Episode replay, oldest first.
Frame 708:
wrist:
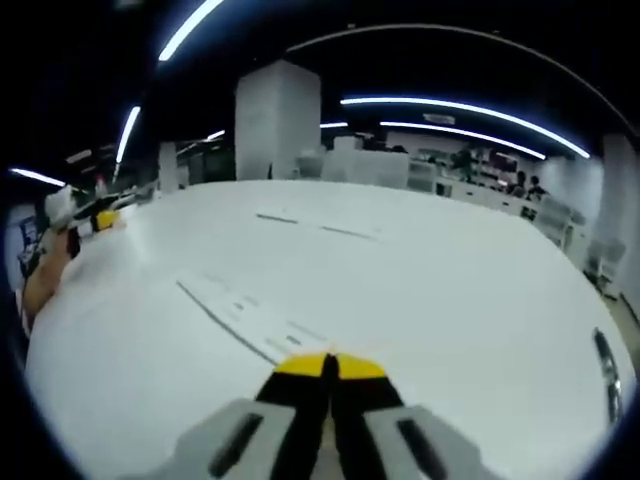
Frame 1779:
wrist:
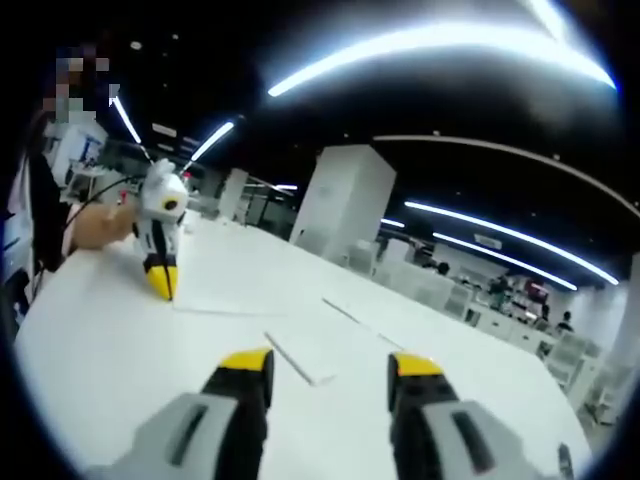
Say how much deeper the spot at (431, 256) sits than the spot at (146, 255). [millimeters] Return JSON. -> {"value_mm": 4885}
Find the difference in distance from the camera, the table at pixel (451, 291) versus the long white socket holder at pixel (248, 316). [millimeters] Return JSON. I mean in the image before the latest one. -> {"value_mm": 30}
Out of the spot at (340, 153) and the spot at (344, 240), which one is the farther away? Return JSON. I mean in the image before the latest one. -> {"value": "spot at (340, 153)"}
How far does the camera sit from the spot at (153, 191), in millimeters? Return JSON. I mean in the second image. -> {"value_mm": 211}
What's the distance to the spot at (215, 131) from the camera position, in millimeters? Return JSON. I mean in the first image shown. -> {"value_mm": 3697}
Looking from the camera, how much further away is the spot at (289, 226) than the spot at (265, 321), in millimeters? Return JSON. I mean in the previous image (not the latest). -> {"value_mm": 204}
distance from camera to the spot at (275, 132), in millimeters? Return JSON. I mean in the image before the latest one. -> {"value_mm": 2650}
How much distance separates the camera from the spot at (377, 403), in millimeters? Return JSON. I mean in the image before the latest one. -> {"value_mm": 65}
